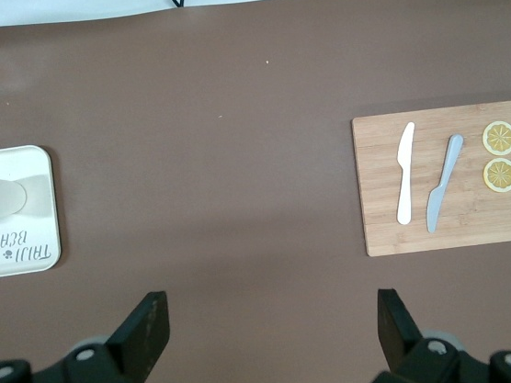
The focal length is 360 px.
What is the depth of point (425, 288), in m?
0.610
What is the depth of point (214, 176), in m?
0.623
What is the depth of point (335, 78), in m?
0.628
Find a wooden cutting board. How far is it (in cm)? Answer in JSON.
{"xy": [459, 230], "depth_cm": 60.3}
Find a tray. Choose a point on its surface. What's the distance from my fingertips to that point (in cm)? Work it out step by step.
Where the fingertips would meet: at (272, 296), depth: about 16.4 cm
Tray: at (27, 249), depth: about 61.7 cm
Ahead = object depth - fingertip depth = 61.7 - 16.4 = 45.3 cm
Right of the fingertips: about -46.1 cm
Down from the fingertips: about 8.5 cm
Distance = sqrt(ahead^2 + right^2 + down^2) = sqrt(45.3^2 + (-46.1)^2 + 8.5^2) = 65.2 cm
